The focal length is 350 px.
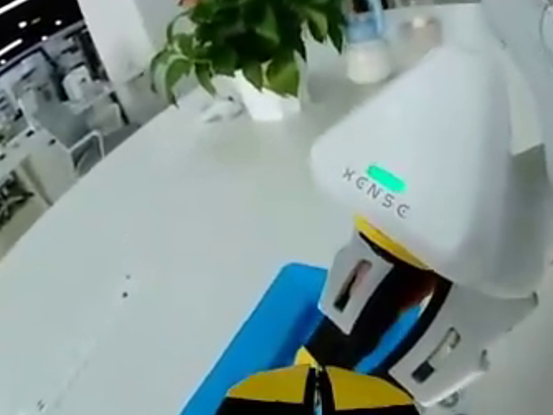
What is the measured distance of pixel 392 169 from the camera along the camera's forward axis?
6.8 cm

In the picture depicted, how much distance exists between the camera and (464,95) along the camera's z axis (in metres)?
0.061

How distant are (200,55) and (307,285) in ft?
1.511

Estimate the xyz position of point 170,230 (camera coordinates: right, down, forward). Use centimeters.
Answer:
(-16.3, 3.6, 51.8)

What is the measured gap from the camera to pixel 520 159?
57 mm

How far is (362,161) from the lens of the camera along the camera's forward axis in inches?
2.87

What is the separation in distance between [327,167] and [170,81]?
0.578 meters

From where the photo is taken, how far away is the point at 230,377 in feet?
0.809

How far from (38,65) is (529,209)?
5.266 m

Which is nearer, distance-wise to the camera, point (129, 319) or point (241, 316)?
point (241, 316)

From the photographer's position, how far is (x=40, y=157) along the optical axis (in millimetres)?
2107

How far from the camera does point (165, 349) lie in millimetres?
343

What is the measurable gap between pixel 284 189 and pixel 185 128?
482 millimetres

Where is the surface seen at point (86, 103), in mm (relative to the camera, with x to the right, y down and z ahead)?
(-1598, -829, 2484)

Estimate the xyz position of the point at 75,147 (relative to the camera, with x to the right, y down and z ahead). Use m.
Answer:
(-1.272, -0.352, 1.894)

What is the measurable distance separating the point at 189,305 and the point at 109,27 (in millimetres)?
3216

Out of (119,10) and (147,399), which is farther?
(119,10)

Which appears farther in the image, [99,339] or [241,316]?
[99,339]

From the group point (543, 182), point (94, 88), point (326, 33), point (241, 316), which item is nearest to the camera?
point (543, 182)

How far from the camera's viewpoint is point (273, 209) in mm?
470

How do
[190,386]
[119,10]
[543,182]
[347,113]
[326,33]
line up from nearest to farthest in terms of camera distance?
[543,182]
[190,386]
[326,33]
[347,113]
[119,10]

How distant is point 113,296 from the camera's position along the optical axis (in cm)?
44.1

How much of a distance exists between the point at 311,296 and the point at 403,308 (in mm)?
167
